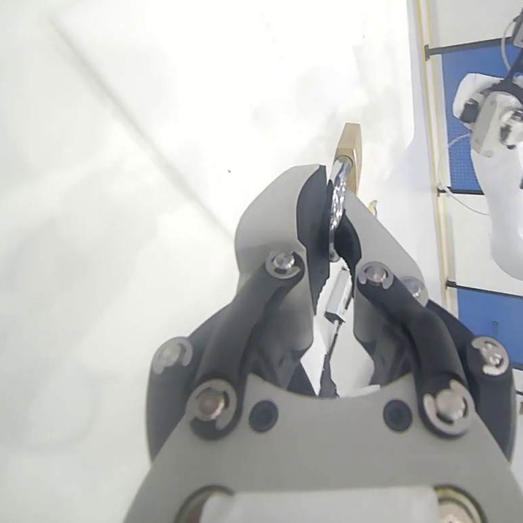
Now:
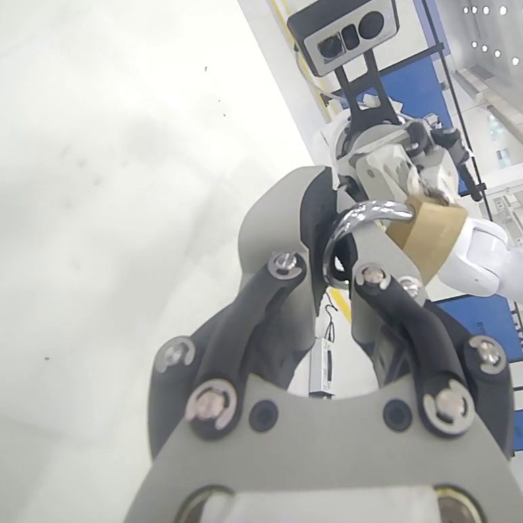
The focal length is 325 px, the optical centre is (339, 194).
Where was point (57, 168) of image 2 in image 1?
[255, 43]
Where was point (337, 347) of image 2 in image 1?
hidden
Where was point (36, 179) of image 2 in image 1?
[243, 47]
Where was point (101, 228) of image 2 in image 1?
[269, 101]
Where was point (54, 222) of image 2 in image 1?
[246, 84]
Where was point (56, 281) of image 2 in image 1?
[238, 128]
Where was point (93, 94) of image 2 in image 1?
out of view
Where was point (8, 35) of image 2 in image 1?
out of view
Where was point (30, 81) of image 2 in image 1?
out of view
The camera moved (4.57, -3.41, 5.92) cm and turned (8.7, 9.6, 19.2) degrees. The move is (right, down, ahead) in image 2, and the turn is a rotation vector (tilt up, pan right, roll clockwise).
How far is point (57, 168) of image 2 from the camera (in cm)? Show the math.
In image 1: (255, 43)
Lens distortion: too large to triangulate
Depth by eye: about 21.9 cm
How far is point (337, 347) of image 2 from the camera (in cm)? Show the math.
In image 1: hidden, so can't triangulate
Depth by eye: about 183.5 cm
